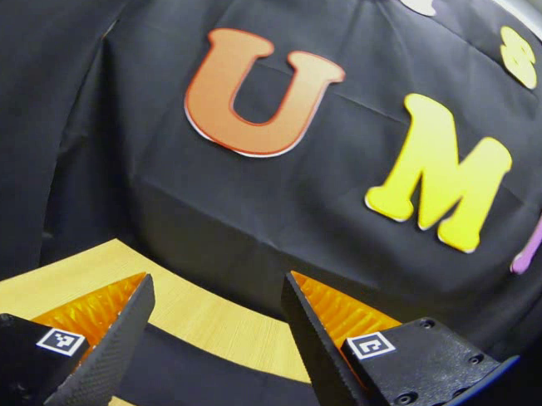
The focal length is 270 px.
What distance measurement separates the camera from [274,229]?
506 mm

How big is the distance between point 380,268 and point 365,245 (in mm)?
73

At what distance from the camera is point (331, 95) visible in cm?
47.2

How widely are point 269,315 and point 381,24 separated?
2.578 feet

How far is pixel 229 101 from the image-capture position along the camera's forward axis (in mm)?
486

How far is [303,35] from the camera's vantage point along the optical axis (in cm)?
45.7

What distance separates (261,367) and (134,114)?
2.058ft

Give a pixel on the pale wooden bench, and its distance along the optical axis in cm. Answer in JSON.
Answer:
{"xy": [203, 313], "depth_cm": 46.7}

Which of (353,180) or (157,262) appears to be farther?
(157,262)

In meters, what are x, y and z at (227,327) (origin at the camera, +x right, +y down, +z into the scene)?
(-0.072, 0.274, 0.456)

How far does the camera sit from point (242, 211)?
507mm

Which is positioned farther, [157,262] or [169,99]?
[157,262]

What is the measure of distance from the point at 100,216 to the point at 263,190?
0.415 meters

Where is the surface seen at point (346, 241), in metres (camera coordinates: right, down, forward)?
(0.147, 0.086, 0.499)

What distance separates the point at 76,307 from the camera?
84mm

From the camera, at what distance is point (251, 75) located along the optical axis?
0.476 m

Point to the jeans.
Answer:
(211, 388)

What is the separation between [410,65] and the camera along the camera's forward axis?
449 mm
